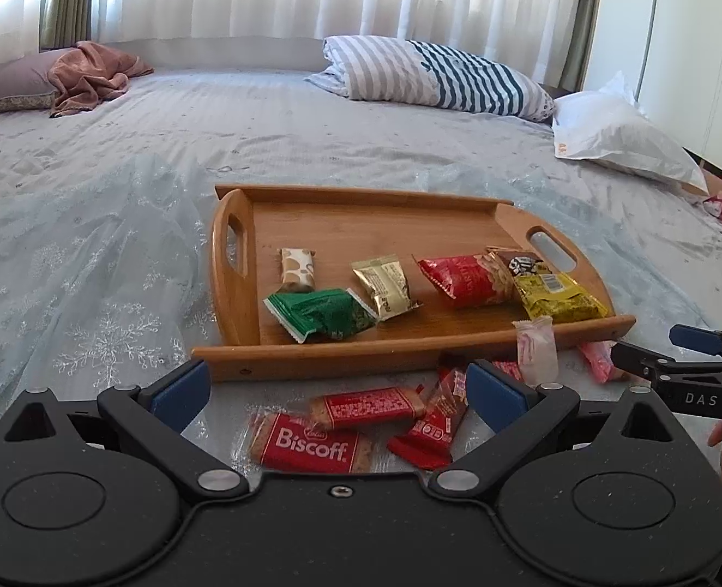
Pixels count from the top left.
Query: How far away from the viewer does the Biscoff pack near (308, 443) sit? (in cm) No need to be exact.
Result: 21
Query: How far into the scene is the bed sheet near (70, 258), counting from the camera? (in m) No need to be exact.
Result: 0.29
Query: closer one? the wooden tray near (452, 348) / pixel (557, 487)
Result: pixel (557, 487)
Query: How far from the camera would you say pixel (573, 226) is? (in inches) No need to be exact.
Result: 20
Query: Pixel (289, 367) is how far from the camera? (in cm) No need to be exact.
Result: 24
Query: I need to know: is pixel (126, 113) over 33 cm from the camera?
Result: yes
